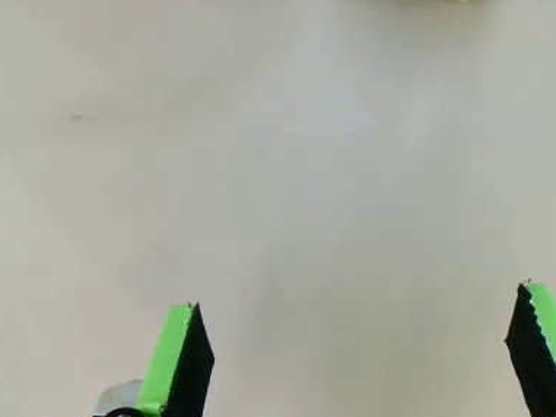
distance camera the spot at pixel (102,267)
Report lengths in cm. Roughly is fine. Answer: 38 cm
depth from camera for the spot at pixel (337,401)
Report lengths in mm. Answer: 354 mm
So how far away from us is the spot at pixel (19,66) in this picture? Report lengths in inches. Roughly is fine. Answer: 15 in
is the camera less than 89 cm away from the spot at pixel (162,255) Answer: yep
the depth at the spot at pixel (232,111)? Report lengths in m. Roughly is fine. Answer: 0.35 m
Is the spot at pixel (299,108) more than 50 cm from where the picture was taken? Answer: nope
